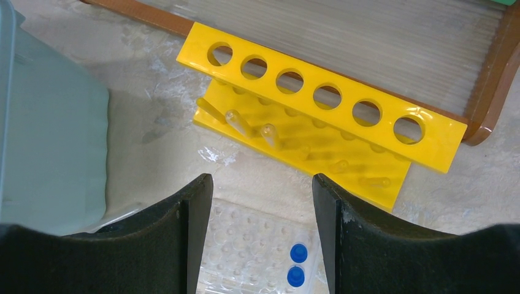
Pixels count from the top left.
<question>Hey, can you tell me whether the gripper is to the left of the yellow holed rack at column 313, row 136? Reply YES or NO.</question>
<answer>YES</answer>
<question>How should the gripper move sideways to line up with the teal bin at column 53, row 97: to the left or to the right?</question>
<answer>left</answer>
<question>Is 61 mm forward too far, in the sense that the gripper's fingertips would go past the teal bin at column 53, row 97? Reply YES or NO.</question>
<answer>NO</answer>
